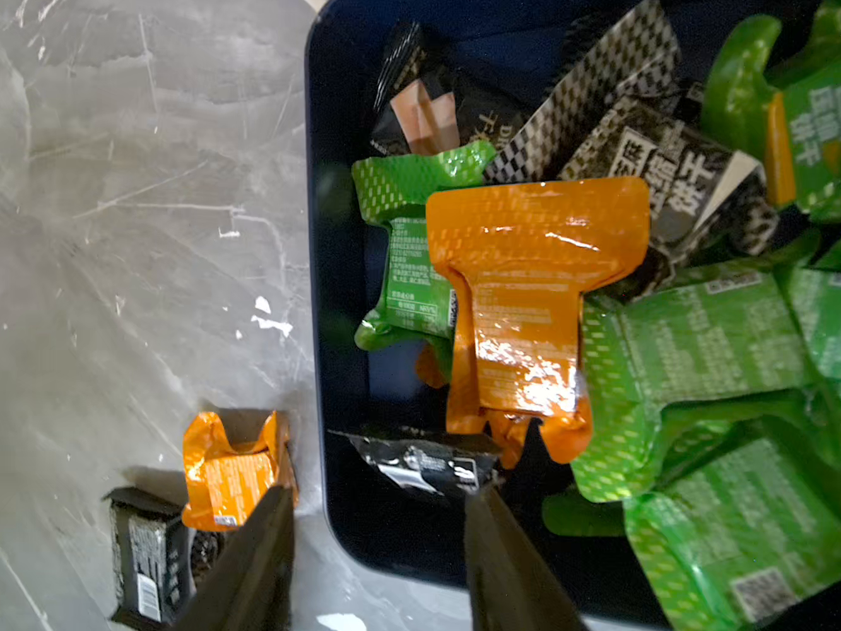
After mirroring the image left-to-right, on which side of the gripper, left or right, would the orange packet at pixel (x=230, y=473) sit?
Right.
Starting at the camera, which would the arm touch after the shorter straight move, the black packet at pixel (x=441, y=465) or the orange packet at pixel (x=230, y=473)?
The black packet.
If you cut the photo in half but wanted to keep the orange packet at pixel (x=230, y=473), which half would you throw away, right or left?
Right.
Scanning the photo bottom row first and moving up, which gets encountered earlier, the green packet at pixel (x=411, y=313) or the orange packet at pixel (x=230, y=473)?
The orange packet.
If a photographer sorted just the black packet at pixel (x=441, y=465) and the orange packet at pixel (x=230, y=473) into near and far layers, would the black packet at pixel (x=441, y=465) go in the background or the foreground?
The foreground.
